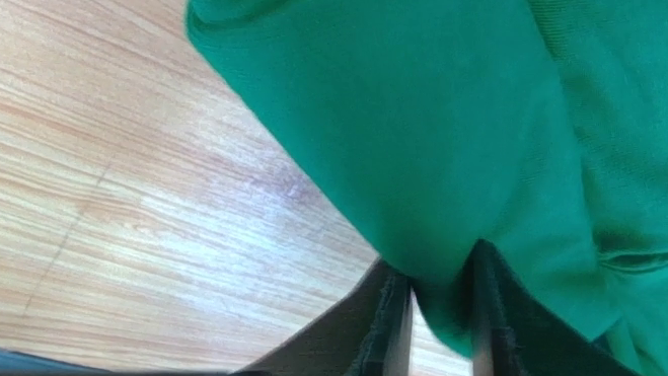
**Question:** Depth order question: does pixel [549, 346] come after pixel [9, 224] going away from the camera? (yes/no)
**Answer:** No

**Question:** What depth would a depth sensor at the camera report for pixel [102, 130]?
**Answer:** 159 millimeters

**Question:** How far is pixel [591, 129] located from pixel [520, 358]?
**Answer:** 84 millimeters

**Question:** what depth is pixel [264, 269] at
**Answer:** 196 millimeters

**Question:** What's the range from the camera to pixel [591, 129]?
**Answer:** 147 millimeters

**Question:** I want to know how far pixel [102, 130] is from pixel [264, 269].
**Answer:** 61 millimeters

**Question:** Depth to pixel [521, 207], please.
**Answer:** 147 millimeters

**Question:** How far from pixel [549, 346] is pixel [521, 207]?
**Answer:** 68 millimeters

